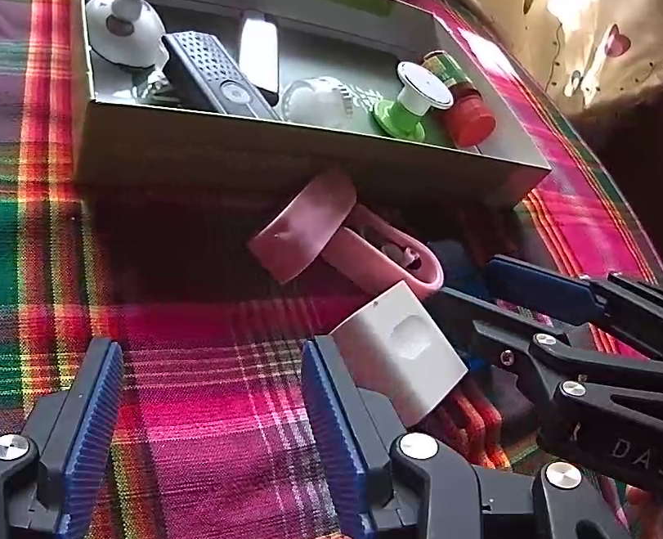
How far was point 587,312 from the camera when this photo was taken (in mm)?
198

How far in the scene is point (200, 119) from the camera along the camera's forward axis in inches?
5.68

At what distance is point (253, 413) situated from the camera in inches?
5.54

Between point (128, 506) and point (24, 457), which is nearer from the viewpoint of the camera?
point (24, 457)

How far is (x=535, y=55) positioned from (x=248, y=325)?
2.161 ft

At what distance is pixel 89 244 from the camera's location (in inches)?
5.56

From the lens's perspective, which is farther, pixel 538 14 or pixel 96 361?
pixel 538 14

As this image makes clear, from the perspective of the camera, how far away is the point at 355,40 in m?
0.309

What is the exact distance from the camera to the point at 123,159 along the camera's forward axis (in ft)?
0.480

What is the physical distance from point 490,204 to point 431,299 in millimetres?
113

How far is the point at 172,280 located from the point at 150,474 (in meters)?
0.061

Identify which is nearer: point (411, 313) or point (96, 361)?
point (96, 361)

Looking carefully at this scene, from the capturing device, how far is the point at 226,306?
15.6cm

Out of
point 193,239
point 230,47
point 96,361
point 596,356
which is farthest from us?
point 230,47

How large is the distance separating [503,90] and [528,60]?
11.43 inches

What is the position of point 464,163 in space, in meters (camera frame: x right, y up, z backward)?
(0.062, 0.046, -0.222)

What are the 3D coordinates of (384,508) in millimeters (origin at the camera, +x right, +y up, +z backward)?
(10, -38, -75)

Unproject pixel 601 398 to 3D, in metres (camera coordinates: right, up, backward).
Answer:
(0.074, -0.035, -0.119)

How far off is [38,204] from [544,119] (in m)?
0.435

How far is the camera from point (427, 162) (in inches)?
8.22

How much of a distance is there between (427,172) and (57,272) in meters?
0.155

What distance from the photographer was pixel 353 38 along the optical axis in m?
0.308

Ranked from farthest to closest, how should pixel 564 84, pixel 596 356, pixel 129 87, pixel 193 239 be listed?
pixel 564 84 > pixel 129 87 > pixel 193 239 > pixel 596 356
